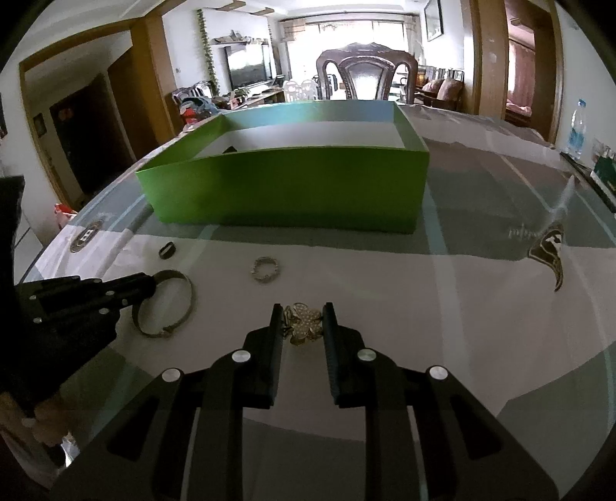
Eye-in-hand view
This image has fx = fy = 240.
Looking at this photo, what's the depth of the green box at pixel 289,189?
(a) 37.0 centimeters (b) 18.0 centimeters
Answer:
b
Which of pixel 247,62 and pixel 302,265 is the camera farther from?
(a) pixel 247,62 (b) pixel 302,265
Answer:
a
Answer this for the image: pixel 224,68 closer to the camera than pixel 338,342?
(a) Yes (b) No
Answer:
b
